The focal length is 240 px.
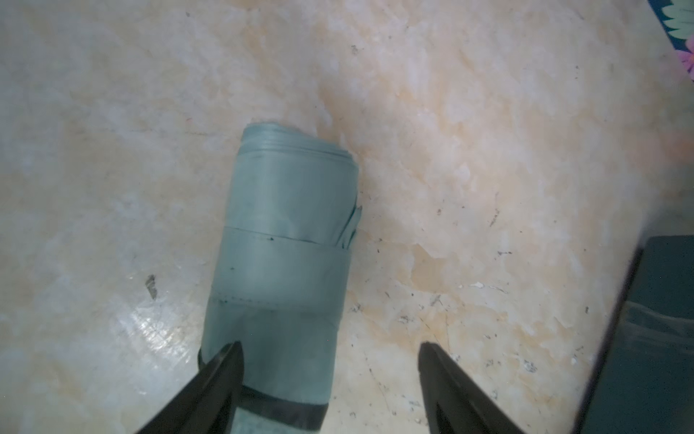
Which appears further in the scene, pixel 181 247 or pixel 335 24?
pixel 335 24

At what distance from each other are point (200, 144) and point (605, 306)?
1.220ft

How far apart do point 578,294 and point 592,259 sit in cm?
3.9

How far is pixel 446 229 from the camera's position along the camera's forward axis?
0.192m

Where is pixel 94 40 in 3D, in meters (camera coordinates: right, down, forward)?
(-0.138, -0.096, 0.138)

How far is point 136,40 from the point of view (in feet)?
0.472

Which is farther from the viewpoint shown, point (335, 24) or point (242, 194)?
point (335, 24)

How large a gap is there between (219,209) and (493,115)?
9.36 inches

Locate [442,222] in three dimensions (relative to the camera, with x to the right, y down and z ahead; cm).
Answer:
(8.4, 0.3, 19.2)

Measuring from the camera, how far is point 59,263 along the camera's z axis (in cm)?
12.2

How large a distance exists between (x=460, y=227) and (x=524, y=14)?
0.223 metres

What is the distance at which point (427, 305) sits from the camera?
0.590 ft

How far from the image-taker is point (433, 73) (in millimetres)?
206

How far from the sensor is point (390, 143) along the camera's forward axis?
0.186m

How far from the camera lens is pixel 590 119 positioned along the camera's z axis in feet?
0.836

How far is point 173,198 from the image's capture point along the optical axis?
14.0 cm

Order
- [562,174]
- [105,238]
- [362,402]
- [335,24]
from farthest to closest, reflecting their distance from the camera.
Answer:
[562,174] > [335,24] > [362,402] > [105,238]

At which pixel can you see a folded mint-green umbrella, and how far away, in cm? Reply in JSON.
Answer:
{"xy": [286, 245], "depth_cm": 11.3}
